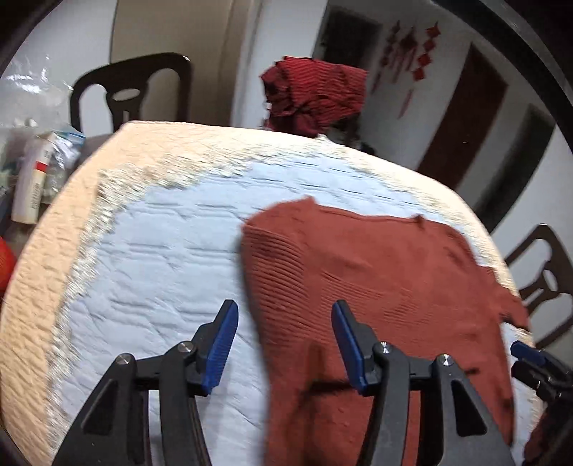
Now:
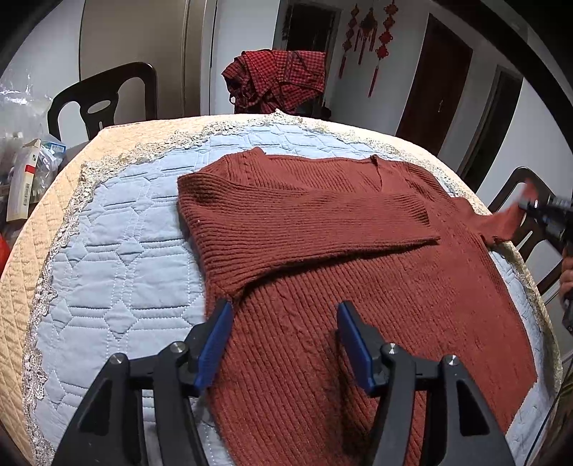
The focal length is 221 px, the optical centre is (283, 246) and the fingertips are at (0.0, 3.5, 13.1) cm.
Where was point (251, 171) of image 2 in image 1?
[304, 231]
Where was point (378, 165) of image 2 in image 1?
[422, 227]
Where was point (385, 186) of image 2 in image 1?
[425, 254]
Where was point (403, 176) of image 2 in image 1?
[442, 243]
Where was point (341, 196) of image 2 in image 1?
[387, 266]
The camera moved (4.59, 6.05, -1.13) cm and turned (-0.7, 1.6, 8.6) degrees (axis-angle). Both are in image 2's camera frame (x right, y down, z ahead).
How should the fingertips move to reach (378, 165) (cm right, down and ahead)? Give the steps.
In image 1: (422, 227)
Lens distortion: too large to triangulate
Depth by eye: about 28.9 cm
Right of the camera: about 14.1 cm
Down from the camera: about -12.0 cm
Offset = (right, down, depth) - fingertips = (14.1, -12.0, 28.9) - (0.0, 3.5, 13.1) = (14.1, -15.5, 15.8) cm
Is that point where the fingertips would close? no
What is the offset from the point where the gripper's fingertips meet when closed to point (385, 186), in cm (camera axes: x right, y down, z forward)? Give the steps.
In image 1: (425, 254)
Lens distortion: too large to triangulate
Depth by eye: about 25.3 cm
Right of the camera: about 13.0 cm
Down from the camera: about -7.7 cm
Offset = (right, down, depth) - fingertips = (13.0, -7.7, 25.3) - (0.0, 3.5, 13.1) = (13.0, -11.2, 12.2) cm
Is that point where the fingertips would close? no
